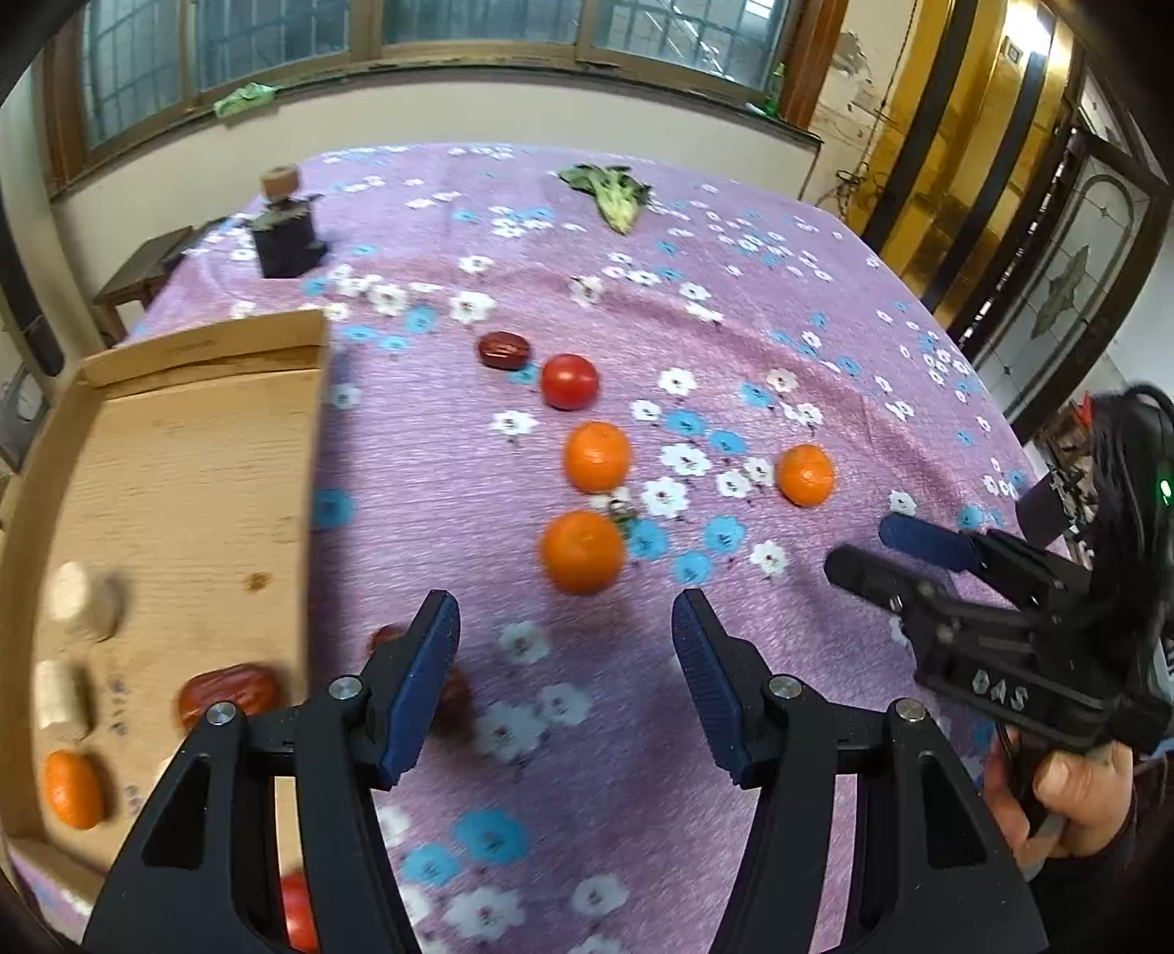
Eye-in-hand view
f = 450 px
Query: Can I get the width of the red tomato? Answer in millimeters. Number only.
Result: 31
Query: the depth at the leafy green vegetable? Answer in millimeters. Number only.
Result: 402
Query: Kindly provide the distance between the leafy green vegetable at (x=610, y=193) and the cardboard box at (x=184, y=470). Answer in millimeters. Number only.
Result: 446
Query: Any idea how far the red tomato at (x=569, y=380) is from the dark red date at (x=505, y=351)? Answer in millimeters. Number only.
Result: 44
